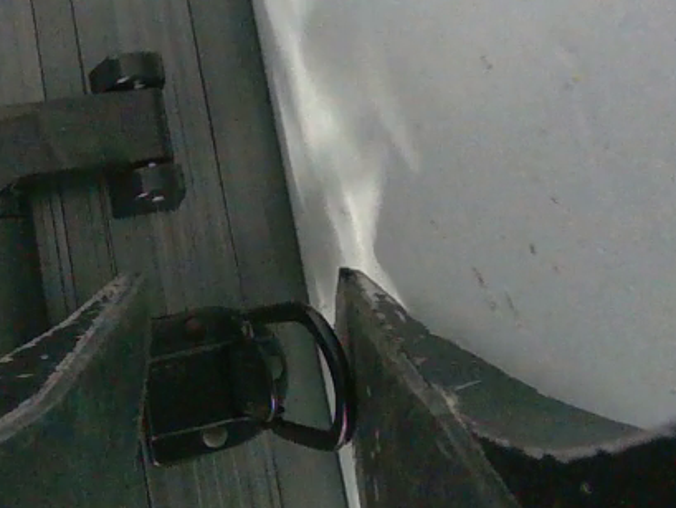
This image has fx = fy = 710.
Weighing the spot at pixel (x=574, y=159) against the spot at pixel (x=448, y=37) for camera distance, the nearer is the spot at pixel (x=574, y=159).
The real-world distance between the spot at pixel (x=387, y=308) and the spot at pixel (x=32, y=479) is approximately 6.6 cm.
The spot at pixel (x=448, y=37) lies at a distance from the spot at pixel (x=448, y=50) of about 0.2 cm.
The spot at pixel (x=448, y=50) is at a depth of 12.4 cm.
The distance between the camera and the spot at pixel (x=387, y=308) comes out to 12.1 cm.
